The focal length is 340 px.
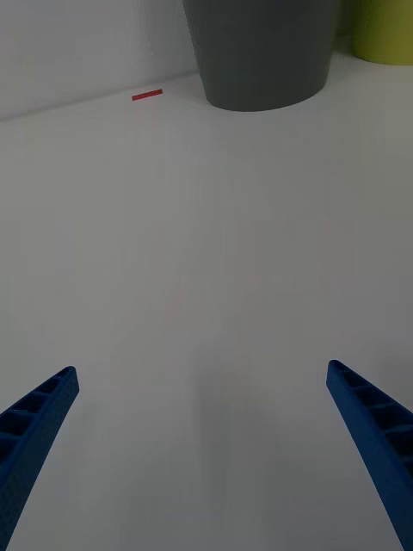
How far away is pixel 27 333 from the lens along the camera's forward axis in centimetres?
23.2

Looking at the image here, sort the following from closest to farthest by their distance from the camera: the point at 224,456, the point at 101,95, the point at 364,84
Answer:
the point at 224,456, the point at 364,84, the point at 101,95

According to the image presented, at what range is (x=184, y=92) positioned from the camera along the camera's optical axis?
1.566 ft

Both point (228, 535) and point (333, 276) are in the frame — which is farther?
point (333, 276)

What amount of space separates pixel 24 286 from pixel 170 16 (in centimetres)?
43.3

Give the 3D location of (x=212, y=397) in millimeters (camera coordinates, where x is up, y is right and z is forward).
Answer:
(-64, 4, 181)

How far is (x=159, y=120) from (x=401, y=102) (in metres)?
0.277

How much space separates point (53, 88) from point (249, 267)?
18.24 inches

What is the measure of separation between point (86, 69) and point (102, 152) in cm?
19.6

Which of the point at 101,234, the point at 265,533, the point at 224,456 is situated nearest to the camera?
the point at 265,533

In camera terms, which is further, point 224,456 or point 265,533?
point 224,456

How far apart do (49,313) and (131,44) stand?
435 millimetres

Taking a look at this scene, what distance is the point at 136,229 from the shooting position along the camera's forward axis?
0.287 meters

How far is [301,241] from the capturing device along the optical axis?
0.805 feet

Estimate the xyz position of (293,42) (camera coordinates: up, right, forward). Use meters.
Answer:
(0.241, 0.091, 0.344)

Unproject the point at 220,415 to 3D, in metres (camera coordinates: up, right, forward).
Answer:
(-0.071, 0.008, 0.174)

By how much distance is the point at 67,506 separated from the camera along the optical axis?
0.518 feet

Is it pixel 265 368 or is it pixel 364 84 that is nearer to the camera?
pixel 265 368

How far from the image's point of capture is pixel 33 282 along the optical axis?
0.870 ft

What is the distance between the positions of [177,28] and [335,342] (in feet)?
1.638

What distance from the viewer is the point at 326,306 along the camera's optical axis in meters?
0.206

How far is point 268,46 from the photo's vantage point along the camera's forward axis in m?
0.344

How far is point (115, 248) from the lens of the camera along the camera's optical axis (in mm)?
275
